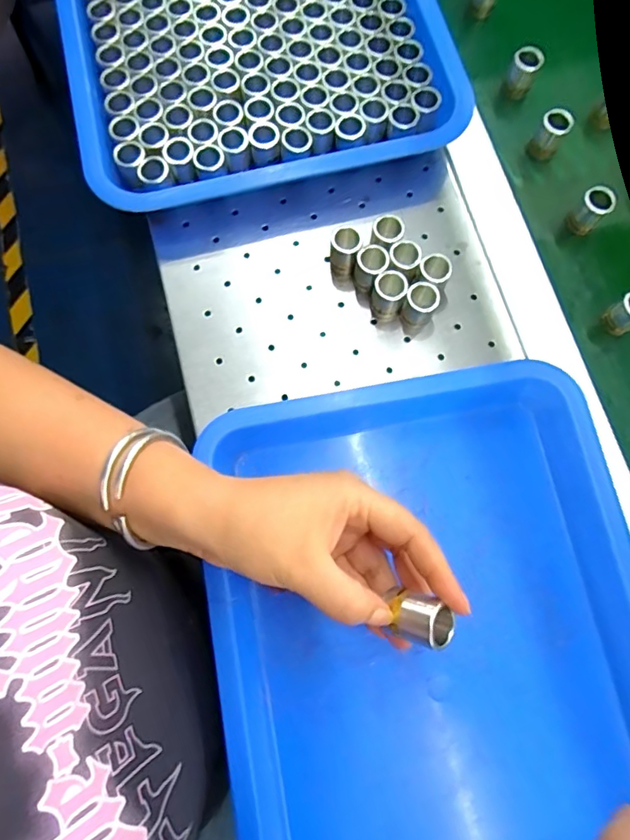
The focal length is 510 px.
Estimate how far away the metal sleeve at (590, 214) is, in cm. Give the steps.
Opposite edges: (611, 189), (569, 232)
True size: about 4.7 cm
Apparent size = sqrt((611 - 569)^2 + (232 - 189)^2) = 60 px
Distance = focal length * true size / apparent size = 510 * 4.7 / 60 = 40.0 cm
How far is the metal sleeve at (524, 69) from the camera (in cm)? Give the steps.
Opposite edges: (536, 47), (507, 97)
True size: about 4.9 cm
Apparent size = sqrt((536 - 507)^2 + (97 - 47)^2) = 58 px
Distance = focal length * true size / apparent size = 510 * 4.9 / 58 = 43.1 cm
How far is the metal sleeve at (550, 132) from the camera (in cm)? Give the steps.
Opposite edges: (565, 109), (535, 160)
True size: about 4.8 cm
Apparent size = sqrt((565 - 535)^2 + (160 - 109)^2) = 59 px
Distance = focal length * true size / apparent size = 510 * 4.8 / 59 = 41.5 cm
